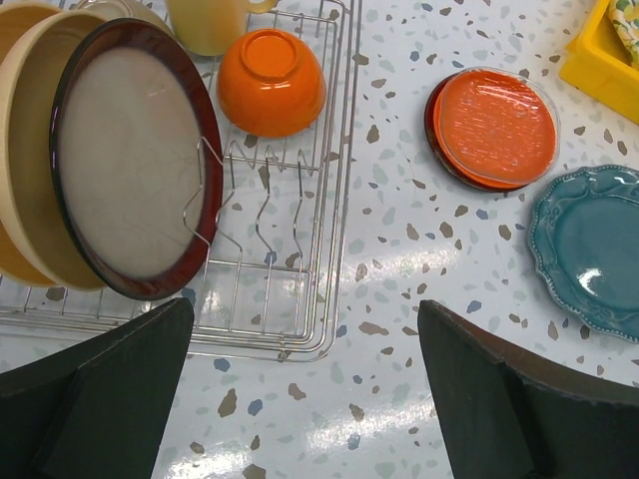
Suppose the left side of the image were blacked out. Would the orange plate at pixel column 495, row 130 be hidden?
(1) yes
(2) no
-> (2)
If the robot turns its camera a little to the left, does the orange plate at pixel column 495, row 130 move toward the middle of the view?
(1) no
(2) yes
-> (1)
